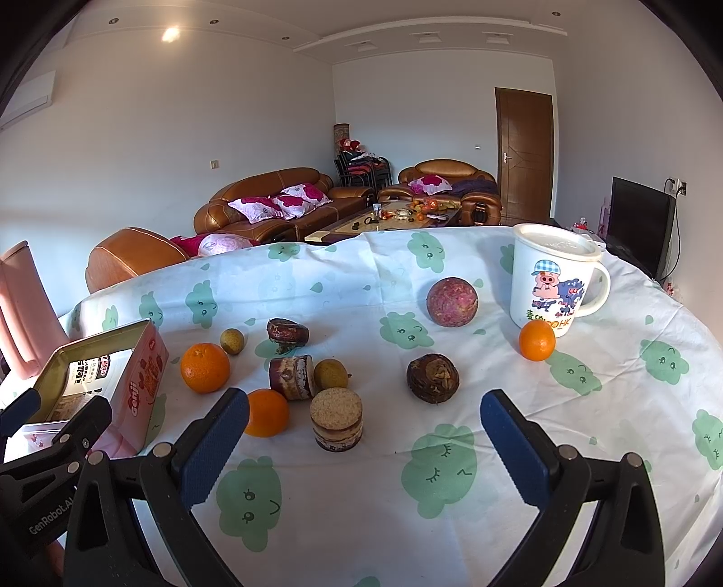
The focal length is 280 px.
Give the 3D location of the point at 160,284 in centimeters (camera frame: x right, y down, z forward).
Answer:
(-28.3, -3.7, 30.7)

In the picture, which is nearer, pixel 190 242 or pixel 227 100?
pixel 190 242

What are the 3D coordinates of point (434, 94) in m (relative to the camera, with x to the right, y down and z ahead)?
(1.051, -3.272, 3.142)

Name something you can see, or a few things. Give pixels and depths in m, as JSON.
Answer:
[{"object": "small orange", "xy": [537, 340], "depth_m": 0.208}, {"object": "mug", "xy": [549, 280], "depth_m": 0.211}, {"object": "dark round fruit", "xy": [433, 377], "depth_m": 0.190}, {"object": "purple-red ball", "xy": [452, 301], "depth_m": 0.249}]

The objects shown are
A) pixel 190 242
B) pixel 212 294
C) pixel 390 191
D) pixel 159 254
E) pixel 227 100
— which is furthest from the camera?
pixel 390 191

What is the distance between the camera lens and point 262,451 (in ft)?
0.543

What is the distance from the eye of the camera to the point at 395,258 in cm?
32.1

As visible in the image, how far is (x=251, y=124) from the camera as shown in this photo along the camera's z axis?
2.510 meters

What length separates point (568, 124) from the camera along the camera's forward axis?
2.309m

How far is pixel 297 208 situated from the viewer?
2.530 meters

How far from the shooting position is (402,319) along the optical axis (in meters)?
0.291

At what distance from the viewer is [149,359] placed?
0.214 meters

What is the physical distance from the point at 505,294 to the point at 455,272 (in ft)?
0.227

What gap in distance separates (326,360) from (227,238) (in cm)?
137.4

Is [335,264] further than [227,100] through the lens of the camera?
No

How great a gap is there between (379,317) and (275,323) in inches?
4.30

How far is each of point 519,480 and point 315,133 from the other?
448.2cm

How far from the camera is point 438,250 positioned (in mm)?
327
